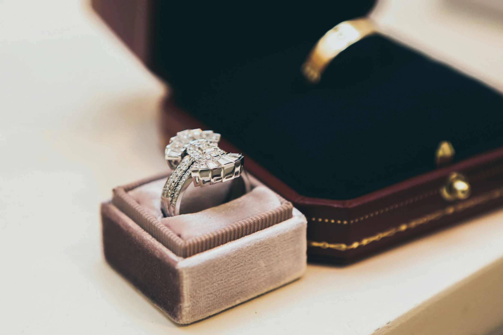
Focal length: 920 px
Jaw opening for the diamond ring?

2.0 centimeters

The blush velvet ring box at (202, 247) length?

5.0 centimeters

What's the camera depth reading for the blush velvet ring box at (202, 247)?

21.9 centimeters

Give the depth of the diamond ring relative to the camera.

22.3 centimeters

